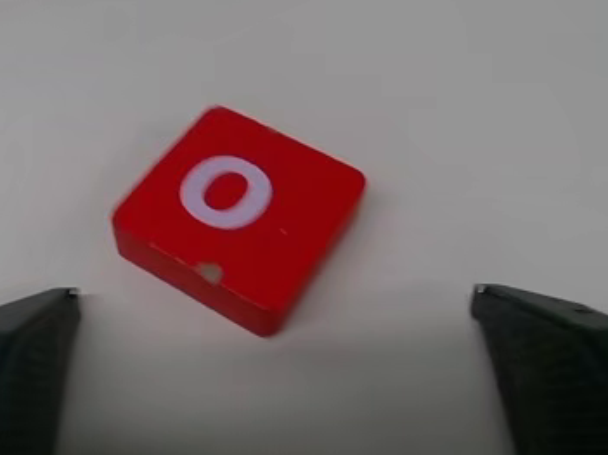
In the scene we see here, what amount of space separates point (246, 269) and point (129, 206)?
0.022m

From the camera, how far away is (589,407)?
7.7 centimetres

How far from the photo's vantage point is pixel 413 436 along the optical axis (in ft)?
0.339

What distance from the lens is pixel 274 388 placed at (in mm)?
106

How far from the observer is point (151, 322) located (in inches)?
4.35

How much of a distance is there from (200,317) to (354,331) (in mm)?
26

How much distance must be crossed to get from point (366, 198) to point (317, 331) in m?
0.030

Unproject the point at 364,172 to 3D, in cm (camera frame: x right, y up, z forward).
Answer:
(1.1, 1.1, 13.5)

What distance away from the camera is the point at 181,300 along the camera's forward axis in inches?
4.48

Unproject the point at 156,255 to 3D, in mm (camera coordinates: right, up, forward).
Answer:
(-23, -4, 105)

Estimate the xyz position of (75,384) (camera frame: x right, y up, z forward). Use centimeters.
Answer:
(-3.5, -2.5, 10.2)

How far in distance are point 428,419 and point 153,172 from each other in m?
0.058

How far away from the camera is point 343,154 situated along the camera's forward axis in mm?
137

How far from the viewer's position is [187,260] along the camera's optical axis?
10.2 centimetres

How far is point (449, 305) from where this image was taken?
119mm

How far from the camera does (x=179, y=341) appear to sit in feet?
0.358

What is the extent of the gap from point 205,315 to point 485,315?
0.044 meters

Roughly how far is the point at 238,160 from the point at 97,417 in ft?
0.154
